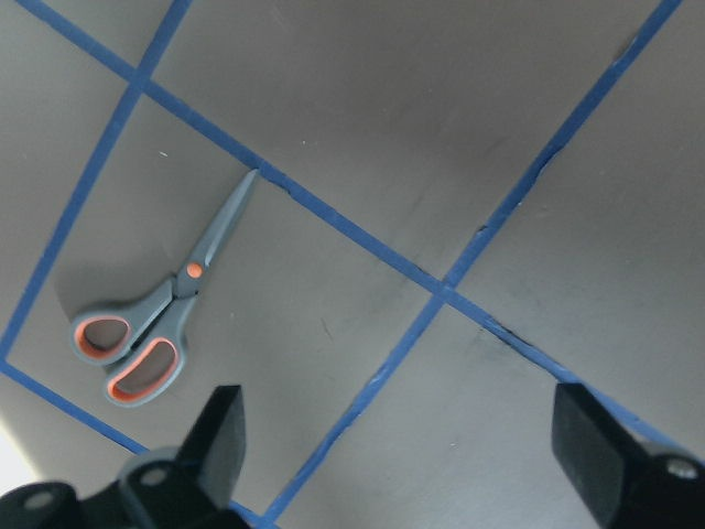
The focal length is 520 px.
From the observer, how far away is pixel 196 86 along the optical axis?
32.4cm

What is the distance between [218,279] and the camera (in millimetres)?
357

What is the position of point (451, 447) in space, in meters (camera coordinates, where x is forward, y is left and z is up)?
(0.383, -0.067, -0.138)

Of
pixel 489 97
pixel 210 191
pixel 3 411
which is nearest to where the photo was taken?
pixel 489 97

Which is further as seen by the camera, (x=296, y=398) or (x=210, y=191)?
(x=296, y=398)

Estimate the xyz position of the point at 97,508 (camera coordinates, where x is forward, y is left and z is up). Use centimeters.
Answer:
(9.6, 4.9, -4.6)

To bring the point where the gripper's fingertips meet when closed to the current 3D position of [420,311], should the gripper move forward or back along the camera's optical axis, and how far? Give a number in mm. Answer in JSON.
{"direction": "forward", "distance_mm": 197}

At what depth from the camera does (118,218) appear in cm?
34.9

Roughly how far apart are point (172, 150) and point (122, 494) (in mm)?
280

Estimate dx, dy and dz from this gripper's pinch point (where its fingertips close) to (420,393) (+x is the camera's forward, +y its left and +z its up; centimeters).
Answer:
(21.4, -3.1, -5.6)

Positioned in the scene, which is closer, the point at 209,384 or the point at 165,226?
the point at 165,226

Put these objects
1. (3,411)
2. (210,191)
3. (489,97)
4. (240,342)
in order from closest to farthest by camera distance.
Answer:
(489,97) → (210,191) → (240,342) → (3,411)

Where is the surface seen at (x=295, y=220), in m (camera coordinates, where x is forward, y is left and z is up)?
(0.344, 0.044, 0.028)

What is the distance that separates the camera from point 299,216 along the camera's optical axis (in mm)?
342

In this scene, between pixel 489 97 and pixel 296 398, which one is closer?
pixel 489 97

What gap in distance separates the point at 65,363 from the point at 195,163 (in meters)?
0.18

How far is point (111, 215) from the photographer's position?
0.35 metres

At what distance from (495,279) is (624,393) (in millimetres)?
128

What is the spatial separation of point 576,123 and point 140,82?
0.27 meters

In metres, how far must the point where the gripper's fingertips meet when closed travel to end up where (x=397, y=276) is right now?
0.19

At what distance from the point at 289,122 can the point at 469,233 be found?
5.39 inches

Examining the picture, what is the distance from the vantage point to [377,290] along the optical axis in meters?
0.35

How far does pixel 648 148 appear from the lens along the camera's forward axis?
32.0 centimetres

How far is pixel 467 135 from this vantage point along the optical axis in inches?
12.72

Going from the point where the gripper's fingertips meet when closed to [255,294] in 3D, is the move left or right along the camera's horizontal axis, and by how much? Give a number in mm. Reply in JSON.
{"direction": "left", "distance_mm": 86}

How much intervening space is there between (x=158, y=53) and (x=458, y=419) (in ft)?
1.05

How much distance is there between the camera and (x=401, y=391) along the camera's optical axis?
37.3 centimetres
